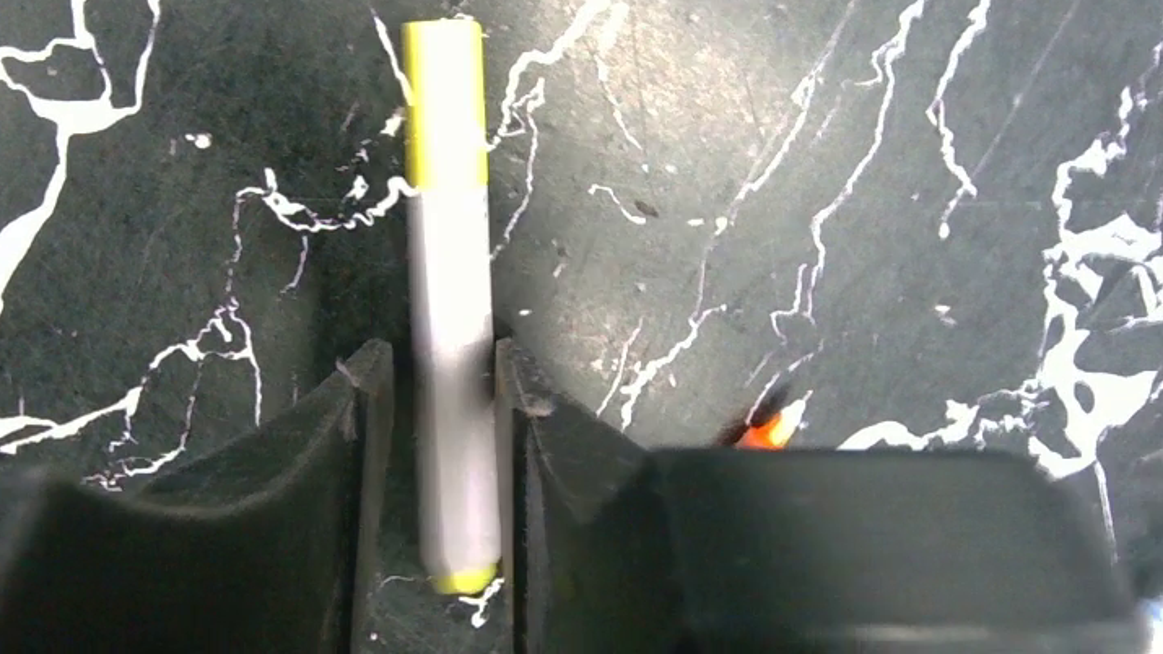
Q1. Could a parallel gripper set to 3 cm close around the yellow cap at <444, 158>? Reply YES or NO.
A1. YES

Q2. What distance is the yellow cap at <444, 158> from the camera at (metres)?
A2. 0.13 m

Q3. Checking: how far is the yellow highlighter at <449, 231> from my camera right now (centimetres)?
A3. 14 cm

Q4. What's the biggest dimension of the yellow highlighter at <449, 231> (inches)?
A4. 5 in

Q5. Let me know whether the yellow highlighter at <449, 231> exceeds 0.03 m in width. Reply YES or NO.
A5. NO

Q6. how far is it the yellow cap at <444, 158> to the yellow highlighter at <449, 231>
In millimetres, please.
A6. 14 mm

